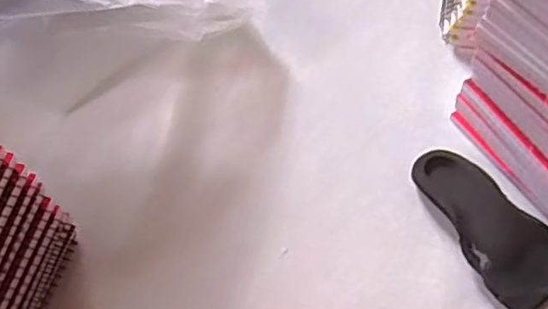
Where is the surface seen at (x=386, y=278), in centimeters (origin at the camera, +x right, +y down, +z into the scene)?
(7.4, 8.2, 40.7)

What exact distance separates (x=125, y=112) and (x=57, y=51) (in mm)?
72

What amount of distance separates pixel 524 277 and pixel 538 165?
76 millimetres

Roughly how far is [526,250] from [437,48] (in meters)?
0.191

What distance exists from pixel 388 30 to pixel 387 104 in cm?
8.4

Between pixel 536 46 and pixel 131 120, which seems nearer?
pixel 536 46

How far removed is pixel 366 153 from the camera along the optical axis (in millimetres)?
461

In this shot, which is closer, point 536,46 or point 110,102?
point 536,46

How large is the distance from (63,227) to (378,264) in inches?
8.46

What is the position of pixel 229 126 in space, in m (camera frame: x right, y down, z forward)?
(-0.037, -0.024, 0.474)

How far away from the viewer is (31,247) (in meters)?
0.364

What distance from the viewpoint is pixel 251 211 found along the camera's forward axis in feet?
1.430

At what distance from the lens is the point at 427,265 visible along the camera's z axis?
0.410 m

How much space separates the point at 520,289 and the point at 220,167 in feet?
0.727

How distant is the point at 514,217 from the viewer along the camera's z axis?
1.355 feet

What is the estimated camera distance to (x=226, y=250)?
41.9 centimetres

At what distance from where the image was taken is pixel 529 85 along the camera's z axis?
0.384 m

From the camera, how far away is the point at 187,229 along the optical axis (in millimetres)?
429

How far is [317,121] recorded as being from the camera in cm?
47.6

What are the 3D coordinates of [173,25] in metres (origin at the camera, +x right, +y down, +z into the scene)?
(-0.089, -0.114, 0.512)
